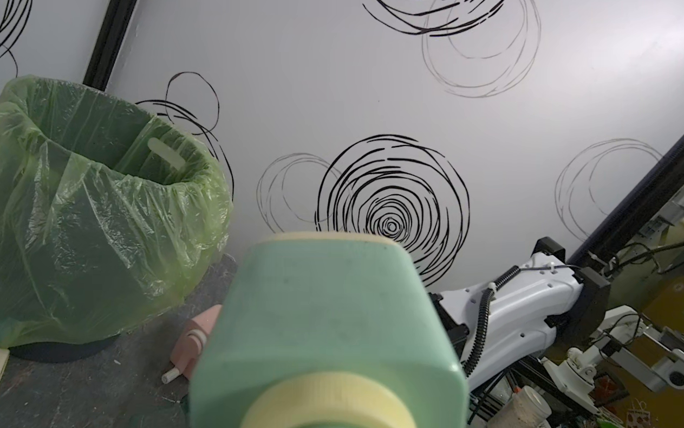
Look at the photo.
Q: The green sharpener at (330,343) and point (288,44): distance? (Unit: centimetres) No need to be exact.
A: 72 cm.
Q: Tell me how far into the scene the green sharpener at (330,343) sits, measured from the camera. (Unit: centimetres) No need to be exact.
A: 7 cm.
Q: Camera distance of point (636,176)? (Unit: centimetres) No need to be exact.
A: 71 cm.
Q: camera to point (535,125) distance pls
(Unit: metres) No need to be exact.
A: 0.70 m.
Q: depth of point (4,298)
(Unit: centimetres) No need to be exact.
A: 28 cm.
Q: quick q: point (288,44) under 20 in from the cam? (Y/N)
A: N.
